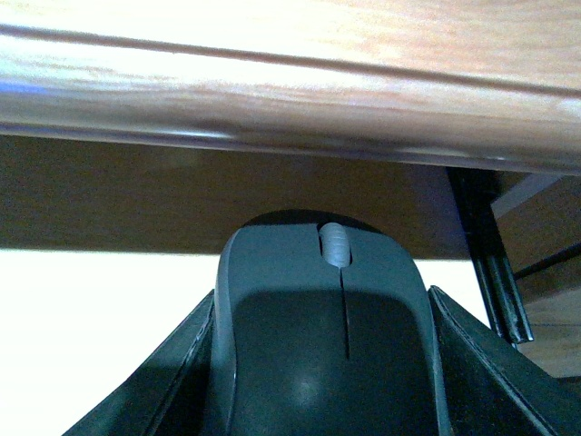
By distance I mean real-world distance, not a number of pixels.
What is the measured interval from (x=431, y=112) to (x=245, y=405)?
0.065 meters

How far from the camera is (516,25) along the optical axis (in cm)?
6.9

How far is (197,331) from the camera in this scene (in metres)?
0.080

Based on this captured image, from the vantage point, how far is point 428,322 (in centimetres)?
8.8

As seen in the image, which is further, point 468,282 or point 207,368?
point 468,282

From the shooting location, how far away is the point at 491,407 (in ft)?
0.234

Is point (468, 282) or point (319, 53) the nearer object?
point (319, 53)

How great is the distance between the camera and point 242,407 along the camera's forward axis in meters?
0.069

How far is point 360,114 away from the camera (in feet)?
0.210

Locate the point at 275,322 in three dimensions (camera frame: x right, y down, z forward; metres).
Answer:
(-0.003, 0.022, 0.078)

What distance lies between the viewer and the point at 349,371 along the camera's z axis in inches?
2.92

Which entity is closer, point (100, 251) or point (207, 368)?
point (207, 368)

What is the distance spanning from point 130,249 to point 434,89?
0.106 m

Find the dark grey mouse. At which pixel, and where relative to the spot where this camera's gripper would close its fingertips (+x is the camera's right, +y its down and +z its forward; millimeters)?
(322, 337), offset (-1, 2, -23)

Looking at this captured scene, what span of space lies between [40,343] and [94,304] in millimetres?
17

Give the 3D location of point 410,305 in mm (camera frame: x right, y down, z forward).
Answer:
(29, 20, 87)

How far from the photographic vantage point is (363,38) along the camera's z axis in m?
0.063

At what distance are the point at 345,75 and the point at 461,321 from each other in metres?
0.061
